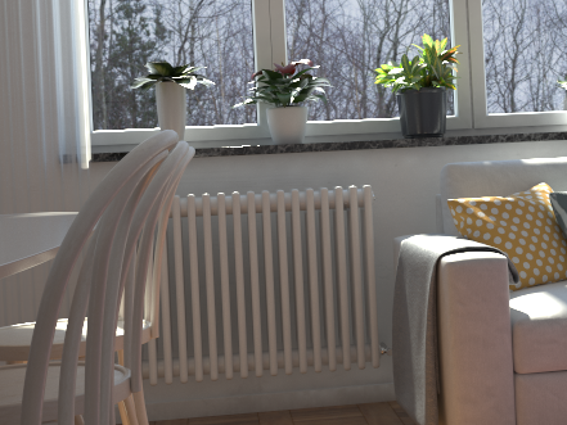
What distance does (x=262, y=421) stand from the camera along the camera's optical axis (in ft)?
12.9

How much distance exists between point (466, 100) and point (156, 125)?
3.85 ft

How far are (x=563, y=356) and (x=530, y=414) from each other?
18 centimetres

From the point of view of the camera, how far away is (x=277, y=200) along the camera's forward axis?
3855mm

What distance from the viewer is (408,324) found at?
3483 mm

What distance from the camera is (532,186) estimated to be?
3.75m

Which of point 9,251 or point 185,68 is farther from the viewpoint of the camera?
point 185,68

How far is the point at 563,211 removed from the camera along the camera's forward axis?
349 centimetres

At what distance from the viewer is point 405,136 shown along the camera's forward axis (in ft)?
13.6

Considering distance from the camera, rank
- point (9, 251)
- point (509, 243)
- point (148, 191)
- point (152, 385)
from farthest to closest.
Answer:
point (152, 385) > point (509, 243) > point (148, 191) > point (9, 251)

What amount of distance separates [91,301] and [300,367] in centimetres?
259

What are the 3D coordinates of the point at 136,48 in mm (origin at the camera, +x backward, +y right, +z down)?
(-4275, -540, -612)

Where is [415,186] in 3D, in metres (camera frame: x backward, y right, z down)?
(-4.10, 0.48, -0.09)

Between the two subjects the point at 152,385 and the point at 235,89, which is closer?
the point at 152,385

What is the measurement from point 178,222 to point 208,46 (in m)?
0.80

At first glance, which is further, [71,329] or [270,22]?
[270,22]

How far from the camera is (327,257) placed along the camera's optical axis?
3865mm

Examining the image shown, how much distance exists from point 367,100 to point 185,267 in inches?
37.0

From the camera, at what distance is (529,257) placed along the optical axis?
11.1ft

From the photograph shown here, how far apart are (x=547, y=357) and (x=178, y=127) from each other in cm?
165

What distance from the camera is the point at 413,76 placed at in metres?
4.06

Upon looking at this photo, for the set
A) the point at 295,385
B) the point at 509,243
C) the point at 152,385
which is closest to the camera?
the point at 509,243

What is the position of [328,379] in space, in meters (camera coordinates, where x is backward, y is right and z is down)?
(-4.11, 0.16, 0.59)
